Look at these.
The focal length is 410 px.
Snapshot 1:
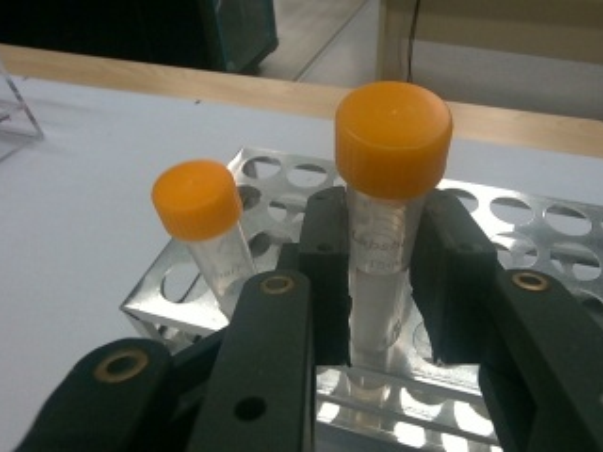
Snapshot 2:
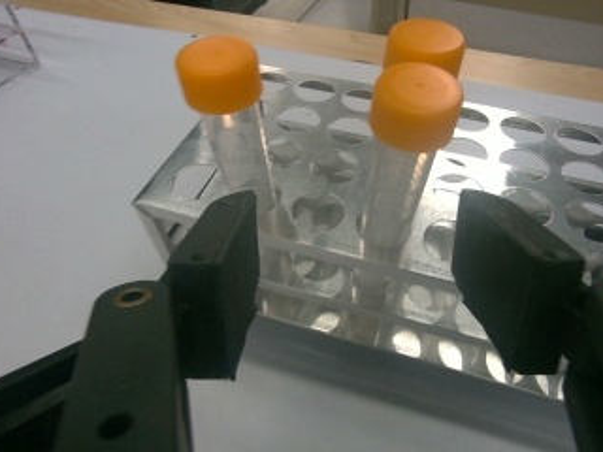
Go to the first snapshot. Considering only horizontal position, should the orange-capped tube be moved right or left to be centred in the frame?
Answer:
right
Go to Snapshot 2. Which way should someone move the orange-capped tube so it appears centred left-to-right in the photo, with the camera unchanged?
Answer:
left
